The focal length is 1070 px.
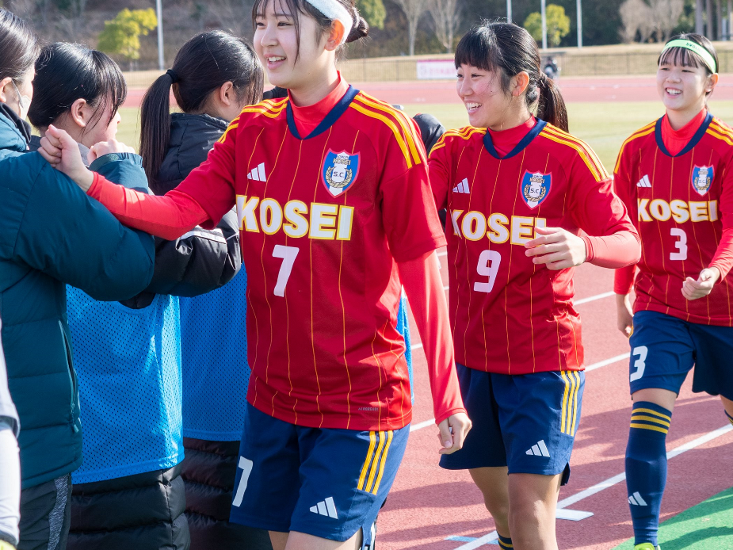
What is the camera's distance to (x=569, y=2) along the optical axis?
6426 cm

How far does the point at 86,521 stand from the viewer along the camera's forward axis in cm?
291

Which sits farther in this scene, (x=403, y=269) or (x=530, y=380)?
(x=530, y=380)

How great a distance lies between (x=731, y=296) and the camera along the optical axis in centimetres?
451

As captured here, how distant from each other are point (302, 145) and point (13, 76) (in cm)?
73

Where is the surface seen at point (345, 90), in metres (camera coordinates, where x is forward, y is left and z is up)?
(2.82, 0.05, 0.49)

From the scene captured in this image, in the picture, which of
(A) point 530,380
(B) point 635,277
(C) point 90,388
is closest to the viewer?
(C) point 90,388

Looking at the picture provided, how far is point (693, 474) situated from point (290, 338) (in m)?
3.60

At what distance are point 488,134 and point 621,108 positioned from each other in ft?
97.1

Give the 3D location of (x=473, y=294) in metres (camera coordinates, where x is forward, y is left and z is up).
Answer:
(3.60, -0.36, -0.07)

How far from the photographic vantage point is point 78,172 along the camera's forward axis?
253cm

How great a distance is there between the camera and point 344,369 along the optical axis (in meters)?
2.73

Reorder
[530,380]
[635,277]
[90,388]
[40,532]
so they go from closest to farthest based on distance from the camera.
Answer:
[40,532]
[90,388]
[530,380]
[635,277]

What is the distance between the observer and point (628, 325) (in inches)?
184

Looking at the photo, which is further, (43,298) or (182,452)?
(182,452)

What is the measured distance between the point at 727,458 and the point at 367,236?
12.8ft

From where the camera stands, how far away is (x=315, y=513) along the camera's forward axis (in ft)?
8.77

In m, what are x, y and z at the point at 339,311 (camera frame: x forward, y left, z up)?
(2.73, 0.07, -0.09)

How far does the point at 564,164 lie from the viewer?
3.48 m

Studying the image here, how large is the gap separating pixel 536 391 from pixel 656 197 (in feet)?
4.88

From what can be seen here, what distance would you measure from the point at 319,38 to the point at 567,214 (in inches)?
46.4

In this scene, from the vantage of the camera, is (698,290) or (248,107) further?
(698,290)

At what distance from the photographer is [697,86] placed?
4.48 m
